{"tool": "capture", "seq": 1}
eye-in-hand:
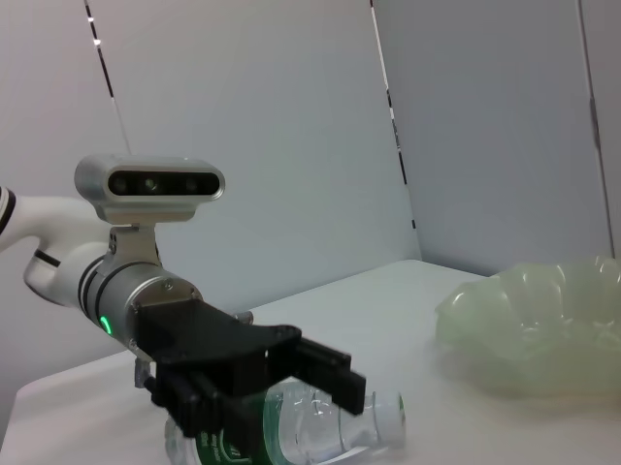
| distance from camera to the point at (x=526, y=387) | 45.9 cm |
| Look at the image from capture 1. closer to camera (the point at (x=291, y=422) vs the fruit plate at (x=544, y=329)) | The point at (x=291, y=422) |
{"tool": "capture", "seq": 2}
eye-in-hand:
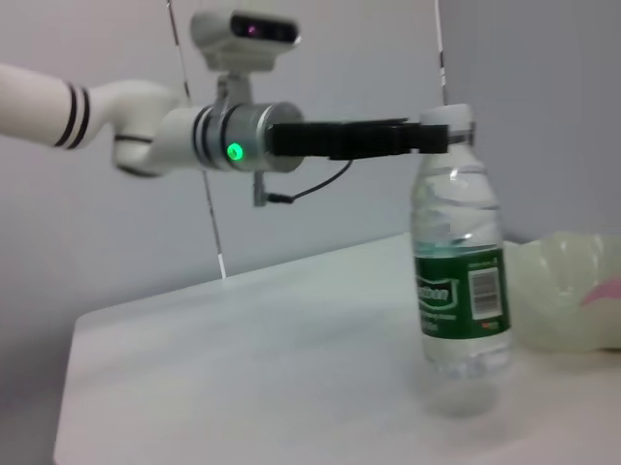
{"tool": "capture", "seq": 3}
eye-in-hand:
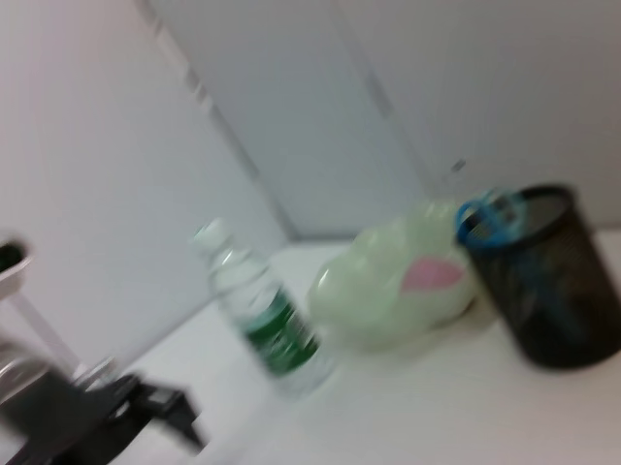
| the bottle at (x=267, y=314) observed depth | 51.2 cm |
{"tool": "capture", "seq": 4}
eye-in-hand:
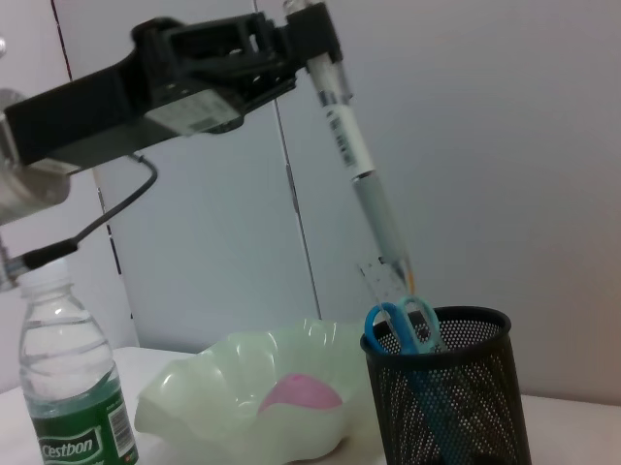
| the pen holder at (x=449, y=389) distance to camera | 29.5 cm |
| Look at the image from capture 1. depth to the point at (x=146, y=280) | 36.5 cm |
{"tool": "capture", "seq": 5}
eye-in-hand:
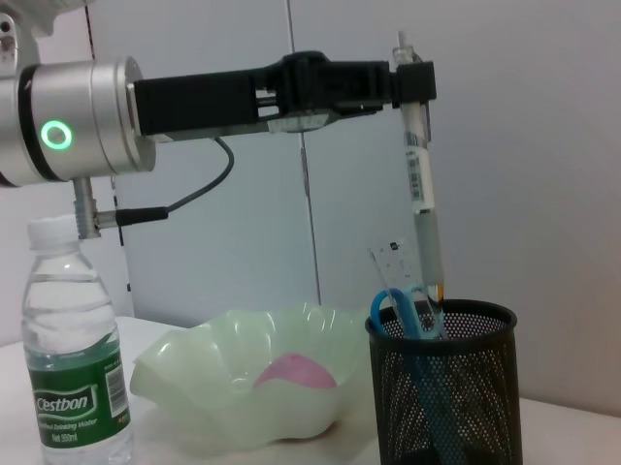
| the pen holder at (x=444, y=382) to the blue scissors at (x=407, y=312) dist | 5.6 cm |
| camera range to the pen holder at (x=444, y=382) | 29.9 cm |
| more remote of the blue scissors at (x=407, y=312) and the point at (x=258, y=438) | The point at (x=258, y=438) |
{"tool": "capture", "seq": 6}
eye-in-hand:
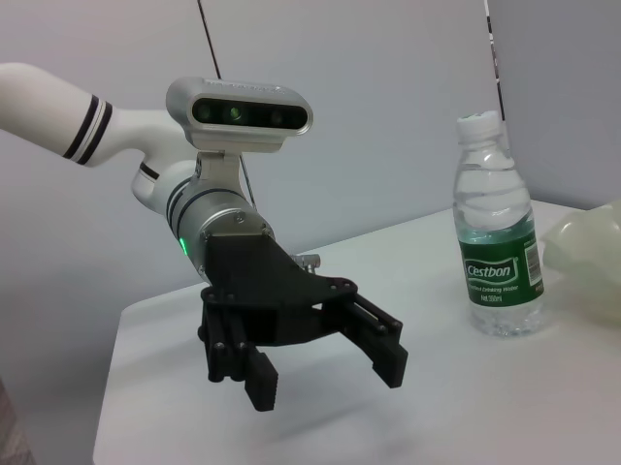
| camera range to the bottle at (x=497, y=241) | 45.1 cm |
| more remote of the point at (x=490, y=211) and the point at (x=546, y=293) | The point at (x=546, y=293) |
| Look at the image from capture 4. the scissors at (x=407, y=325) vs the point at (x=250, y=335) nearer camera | The scissors at (x=407, y=325) |
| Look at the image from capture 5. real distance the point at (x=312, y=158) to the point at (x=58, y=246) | 25.9 cm |
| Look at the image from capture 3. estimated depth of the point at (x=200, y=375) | 70.6 cm |
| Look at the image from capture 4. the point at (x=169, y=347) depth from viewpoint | 82.8 cm |
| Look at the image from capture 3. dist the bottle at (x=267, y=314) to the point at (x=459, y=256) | 21.6 cm |
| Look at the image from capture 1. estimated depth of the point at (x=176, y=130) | 83.3 cm |
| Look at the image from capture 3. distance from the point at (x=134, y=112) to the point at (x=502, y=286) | 69.1 cm |
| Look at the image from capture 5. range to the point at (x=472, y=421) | 30.3 cm |
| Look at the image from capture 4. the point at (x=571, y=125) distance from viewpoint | 39.0 cm |
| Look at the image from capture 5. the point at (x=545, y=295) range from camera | 43.5 cm |
